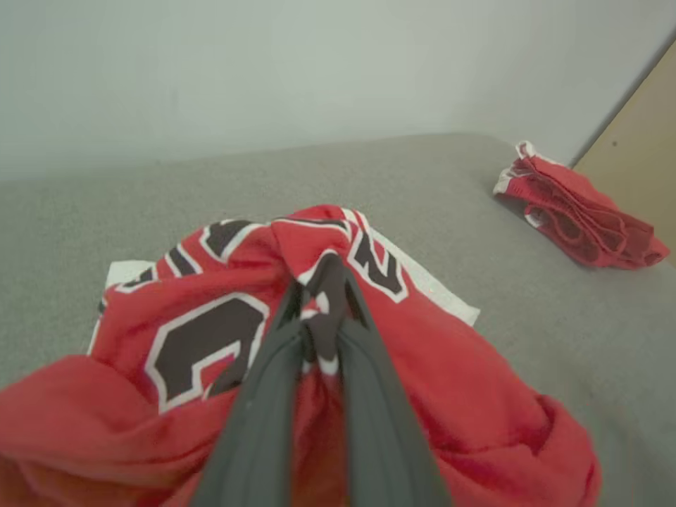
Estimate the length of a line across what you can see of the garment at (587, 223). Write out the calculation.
Real size: about 15.5 cm
Edge pixels: (510, 167), (645, 266)
Size in pixels = sqrt((645 - 510)^2 + (266 - 167)^2) = 167 px
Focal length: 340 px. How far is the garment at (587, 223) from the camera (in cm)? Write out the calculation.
Depth = focal length * real size / size in pixels = 340 * 15.5 / 167 = 31.6 cm
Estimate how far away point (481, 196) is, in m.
0.369
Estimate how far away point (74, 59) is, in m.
0.330
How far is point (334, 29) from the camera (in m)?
0.441
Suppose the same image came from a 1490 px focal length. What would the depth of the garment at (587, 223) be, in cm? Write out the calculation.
Depth = focal length * real size / size in pixels = 1490 * 15.5 / 167 = 138.3 cm
